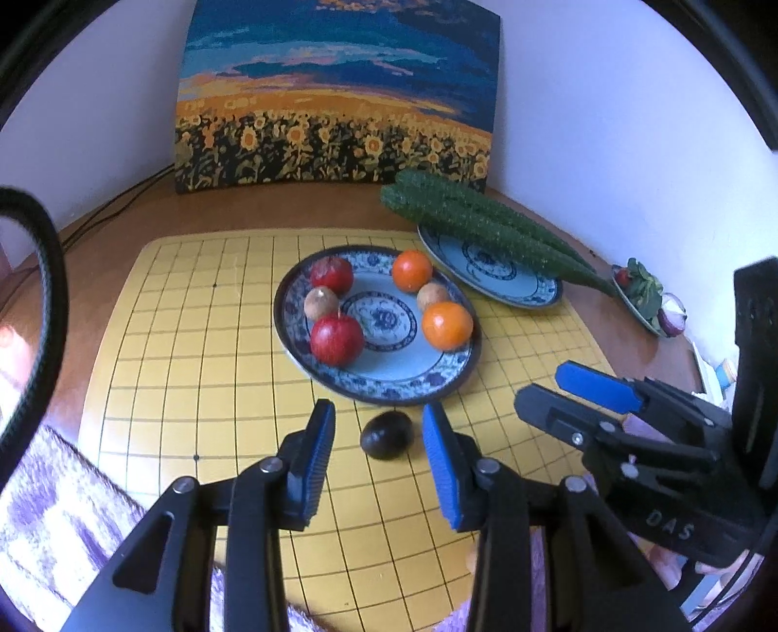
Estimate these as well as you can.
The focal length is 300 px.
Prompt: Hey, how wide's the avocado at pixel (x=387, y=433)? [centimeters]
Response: 2.9 cm.

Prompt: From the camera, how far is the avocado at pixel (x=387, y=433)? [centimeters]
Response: 14.0 cm.

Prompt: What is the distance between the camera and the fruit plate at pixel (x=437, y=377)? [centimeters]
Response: 18.9 cm.

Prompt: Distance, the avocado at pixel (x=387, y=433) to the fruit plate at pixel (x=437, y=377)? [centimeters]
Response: 6.4 cm.

